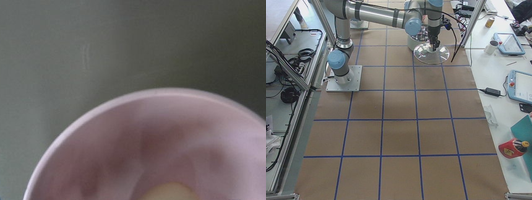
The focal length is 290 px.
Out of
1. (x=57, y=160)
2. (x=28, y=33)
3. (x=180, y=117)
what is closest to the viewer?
(x=57, y=160)

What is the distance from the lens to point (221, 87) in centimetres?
18.1

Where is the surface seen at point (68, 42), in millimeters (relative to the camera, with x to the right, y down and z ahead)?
(-39, -35, 173)

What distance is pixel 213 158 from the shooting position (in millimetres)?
168

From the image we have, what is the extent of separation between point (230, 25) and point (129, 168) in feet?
0.35

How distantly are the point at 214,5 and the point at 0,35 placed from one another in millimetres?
130

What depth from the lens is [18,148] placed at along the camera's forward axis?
0.18m

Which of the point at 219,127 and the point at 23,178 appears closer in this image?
the point at 219,127

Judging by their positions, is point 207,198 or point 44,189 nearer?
point 44,189

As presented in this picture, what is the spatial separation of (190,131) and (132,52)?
0.193 ft

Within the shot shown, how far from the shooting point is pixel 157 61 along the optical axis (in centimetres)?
17.7

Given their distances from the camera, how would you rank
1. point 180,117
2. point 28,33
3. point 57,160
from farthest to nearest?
point 28,33 > point 180,117 > point 57,160

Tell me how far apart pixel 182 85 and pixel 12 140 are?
0.11 m

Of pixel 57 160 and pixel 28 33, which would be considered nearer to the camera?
pixel 57 160

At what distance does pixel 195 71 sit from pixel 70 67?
7.7 centimetres

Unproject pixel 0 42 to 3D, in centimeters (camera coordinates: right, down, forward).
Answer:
(-7.9, -3.4, 17.2)

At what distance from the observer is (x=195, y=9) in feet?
0.58

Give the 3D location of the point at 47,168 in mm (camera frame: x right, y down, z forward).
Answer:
(-38, 30, 125)

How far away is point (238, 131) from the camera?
0.463 feet

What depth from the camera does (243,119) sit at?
0.13 metres

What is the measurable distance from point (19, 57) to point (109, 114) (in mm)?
79

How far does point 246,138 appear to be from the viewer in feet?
0.47

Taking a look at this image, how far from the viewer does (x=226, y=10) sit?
0.581 ft
